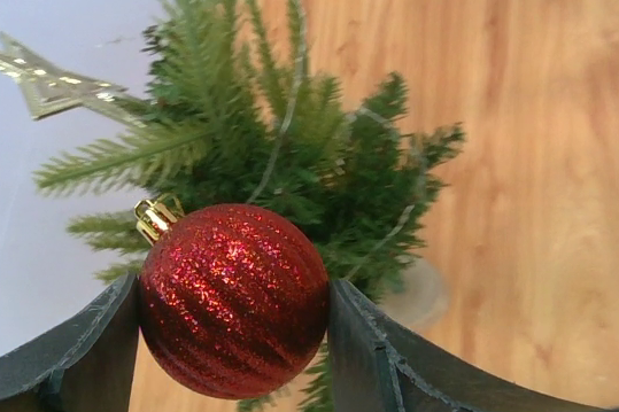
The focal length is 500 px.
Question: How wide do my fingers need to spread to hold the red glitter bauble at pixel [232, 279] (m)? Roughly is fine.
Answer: 0.05 meters

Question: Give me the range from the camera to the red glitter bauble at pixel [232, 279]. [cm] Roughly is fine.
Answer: 13 centimeters

